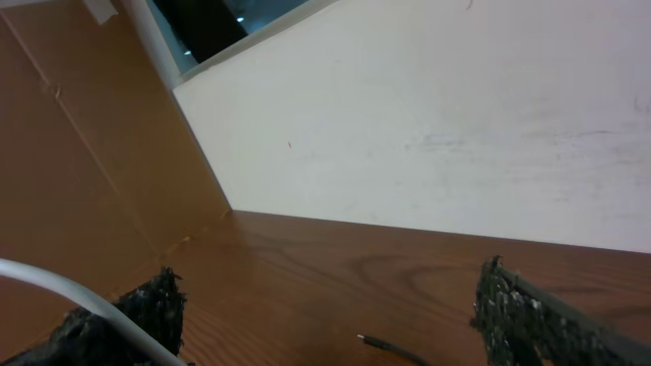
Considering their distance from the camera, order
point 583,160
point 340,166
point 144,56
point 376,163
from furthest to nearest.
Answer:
point 144,56 > point 340,166 > point 376,163 > point 583,160

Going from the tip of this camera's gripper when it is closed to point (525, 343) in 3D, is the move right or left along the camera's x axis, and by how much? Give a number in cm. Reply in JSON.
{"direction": "right", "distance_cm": 4.8}

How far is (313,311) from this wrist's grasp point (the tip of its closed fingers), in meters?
0.373

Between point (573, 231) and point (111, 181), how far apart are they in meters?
0.826

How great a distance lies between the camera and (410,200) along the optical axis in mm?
507

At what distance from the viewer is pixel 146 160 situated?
2.513 ft

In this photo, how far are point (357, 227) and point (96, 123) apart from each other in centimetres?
59.2

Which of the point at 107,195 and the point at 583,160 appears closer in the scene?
the point at 583,160

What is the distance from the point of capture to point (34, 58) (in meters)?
0.630

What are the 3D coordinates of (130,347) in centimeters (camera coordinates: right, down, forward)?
(-4.7, 4.1, 8.1)

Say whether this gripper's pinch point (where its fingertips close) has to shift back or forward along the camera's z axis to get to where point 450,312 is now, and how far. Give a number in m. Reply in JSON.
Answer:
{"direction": "forward", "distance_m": 0.263}

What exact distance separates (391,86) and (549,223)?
0.840 feet

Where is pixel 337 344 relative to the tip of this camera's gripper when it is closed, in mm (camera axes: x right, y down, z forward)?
(17, 152, 282)

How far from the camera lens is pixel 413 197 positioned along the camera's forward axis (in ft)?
1.642

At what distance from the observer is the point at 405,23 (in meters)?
0.386

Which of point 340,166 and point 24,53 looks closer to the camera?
point 340,166

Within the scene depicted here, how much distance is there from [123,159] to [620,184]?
849 millimetres

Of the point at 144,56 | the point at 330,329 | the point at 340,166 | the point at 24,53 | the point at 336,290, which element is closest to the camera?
the point at 330,329

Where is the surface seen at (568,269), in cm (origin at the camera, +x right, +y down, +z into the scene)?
(26.3, 9.5, 34.9)

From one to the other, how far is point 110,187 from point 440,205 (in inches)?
26.64

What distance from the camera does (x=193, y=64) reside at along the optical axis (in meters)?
0.788

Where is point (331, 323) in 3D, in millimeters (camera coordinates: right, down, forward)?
(11, 177, 408)

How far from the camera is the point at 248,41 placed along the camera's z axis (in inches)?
22.52

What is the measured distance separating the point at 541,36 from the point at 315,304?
15.84 inches

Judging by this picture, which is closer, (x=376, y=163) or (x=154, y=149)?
(x=376, y=163)

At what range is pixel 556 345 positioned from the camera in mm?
66

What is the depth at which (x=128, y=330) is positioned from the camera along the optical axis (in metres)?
0.079
